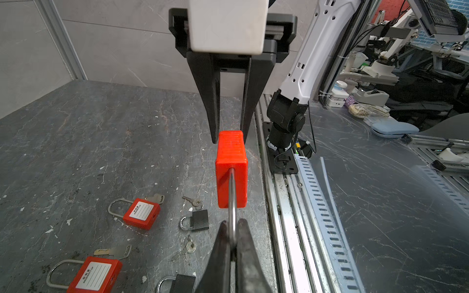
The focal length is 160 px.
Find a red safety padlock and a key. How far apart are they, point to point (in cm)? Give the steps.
Red safety padlock: pixel (96, 276), depth ≈ 22.2 cm
Key: pixel (196, 202), depth ≈ 33.3 cm
Gap across the image ≈ 12.1 cm
Depth gap = 33.3 - 22.2 = 11.1 cm
Total distance = √(gap across the image² + depth gap²) = √(12.1² + 11.1²) = 16.4 cm
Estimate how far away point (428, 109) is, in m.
1.028
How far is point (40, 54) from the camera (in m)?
0.543
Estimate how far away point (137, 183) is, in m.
0.350
